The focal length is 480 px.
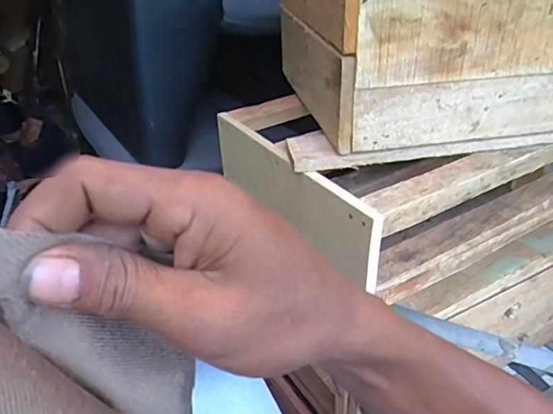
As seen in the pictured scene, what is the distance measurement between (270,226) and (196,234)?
2.8cm

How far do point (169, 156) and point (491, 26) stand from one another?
0.846m

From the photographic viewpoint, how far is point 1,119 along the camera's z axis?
2.149 metres

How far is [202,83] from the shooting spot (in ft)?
4.346

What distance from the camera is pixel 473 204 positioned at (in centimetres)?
114.8

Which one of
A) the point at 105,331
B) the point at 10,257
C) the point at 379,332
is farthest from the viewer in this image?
the point at 379,332

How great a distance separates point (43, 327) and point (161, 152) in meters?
1.141

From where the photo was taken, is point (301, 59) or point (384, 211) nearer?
point (384, 211)

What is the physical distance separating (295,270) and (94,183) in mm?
77

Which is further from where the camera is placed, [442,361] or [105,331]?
[442,361]

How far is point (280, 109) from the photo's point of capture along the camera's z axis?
962 millimetres

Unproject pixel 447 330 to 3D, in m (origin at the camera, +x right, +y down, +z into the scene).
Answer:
(0.293, 0.212, 0.802)

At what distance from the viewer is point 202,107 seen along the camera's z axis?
4.344 ft

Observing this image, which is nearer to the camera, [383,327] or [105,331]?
[105,331]

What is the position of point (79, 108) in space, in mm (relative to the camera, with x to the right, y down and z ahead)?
(-737, -363, 1855)

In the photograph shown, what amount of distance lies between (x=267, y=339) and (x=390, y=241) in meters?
0.896

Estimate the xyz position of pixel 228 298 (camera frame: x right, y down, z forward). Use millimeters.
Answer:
(-17, 32, 166)

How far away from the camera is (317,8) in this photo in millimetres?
778

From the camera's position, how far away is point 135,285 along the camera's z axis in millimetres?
165

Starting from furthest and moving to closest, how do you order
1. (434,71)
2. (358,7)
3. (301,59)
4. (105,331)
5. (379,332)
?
(301,59) → (434,71) → (358,7) → (379,332) → (105,331)

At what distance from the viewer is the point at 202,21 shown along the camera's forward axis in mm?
1211

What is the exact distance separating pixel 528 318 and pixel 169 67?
1012 mm

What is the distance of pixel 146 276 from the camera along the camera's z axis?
0.169m
